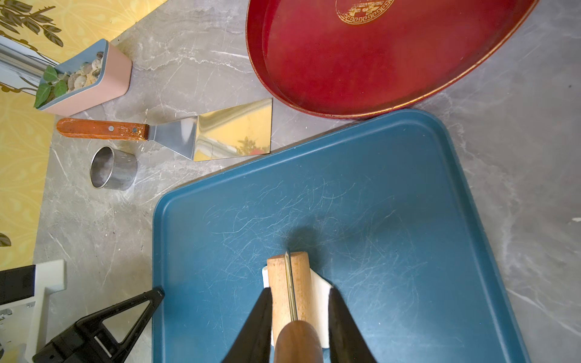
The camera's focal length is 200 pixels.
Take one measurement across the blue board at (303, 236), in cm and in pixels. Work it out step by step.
True span ~ 37.5 cm
Endpoints: (153, 236), (485, 236)
Span in the image = 485 - 153 = 332 px
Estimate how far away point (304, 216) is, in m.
0.215
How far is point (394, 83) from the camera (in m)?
0.203
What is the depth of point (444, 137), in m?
0.178
